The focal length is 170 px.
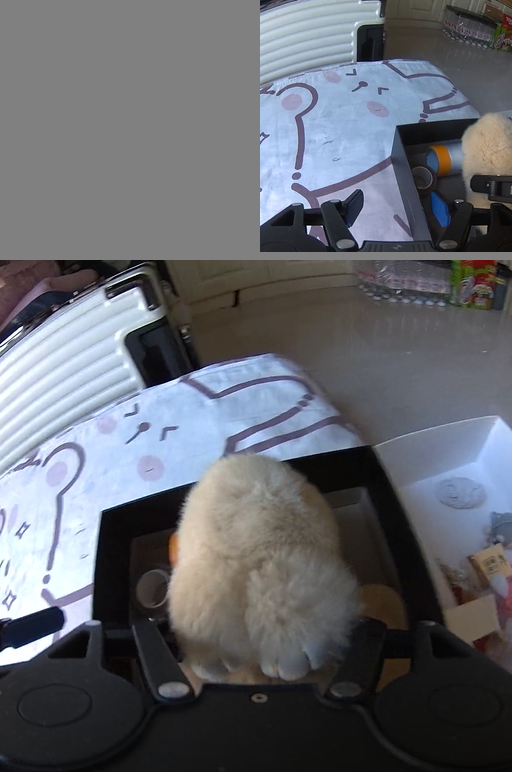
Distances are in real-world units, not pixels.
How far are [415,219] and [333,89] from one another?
28.1cm

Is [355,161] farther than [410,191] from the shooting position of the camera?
Yes

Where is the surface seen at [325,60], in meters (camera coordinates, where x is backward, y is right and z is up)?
(-0.367, -0.140, 0.155)

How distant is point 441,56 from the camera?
0.872 meters

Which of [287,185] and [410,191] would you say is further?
[287,185]

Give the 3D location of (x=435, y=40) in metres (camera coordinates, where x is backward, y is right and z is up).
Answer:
(-1.045, 0.318, 0.592)

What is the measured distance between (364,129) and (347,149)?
4.4 centimetres

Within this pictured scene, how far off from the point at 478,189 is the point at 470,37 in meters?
1.297

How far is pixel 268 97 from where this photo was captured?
312mm

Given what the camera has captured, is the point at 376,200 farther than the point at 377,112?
No

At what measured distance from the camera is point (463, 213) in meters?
0.076

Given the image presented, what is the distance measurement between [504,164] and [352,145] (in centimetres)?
20.0

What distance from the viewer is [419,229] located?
0.472ft

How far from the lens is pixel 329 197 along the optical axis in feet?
0.656

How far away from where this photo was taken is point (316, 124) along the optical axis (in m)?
0.276

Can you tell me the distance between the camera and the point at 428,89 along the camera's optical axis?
35.6 cm

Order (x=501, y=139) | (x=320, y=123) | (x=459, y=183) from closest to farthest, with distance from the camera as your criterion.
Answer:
1. (x=501, y=139)
2. (x=459, y=183)
3. (x=320, y=123)

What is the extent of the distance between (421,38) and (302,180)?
109.9 centimetres

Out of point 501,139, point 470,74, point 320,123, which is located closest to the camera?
point 501,139

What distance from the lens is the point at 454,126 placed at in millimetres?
212

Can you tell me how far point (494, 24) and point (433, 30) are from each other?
49.1cm

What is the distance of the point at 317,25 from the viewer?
0.975 ft

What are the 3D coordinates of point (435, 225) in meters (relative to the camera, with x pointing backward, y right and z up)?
(-0.173, 0.057, -0.114)
